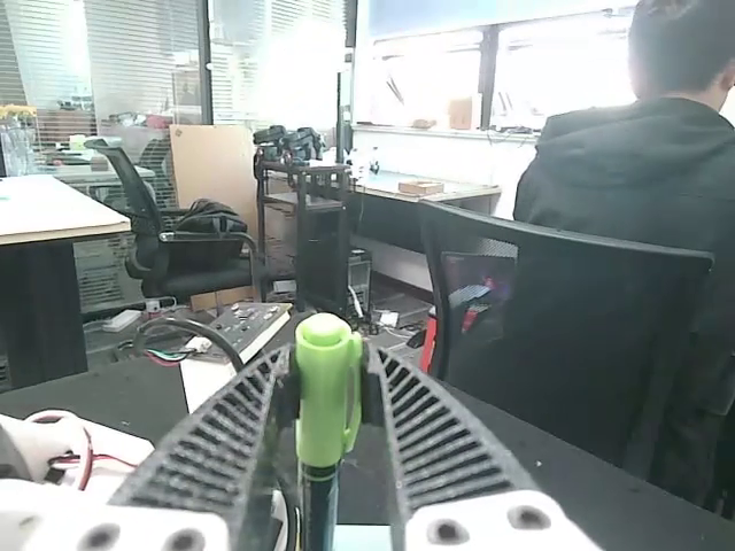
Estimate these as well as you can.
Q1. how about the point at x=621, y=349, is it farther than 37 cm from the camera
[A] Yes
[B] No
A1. A

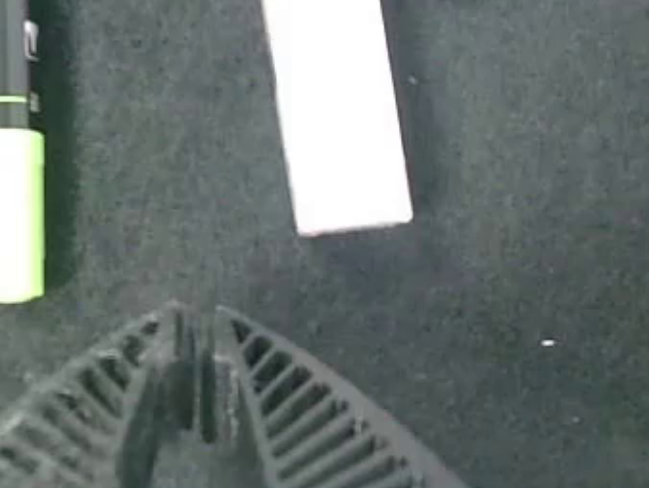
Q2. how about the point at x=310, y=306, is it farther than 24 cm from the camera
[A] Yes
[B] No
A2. B

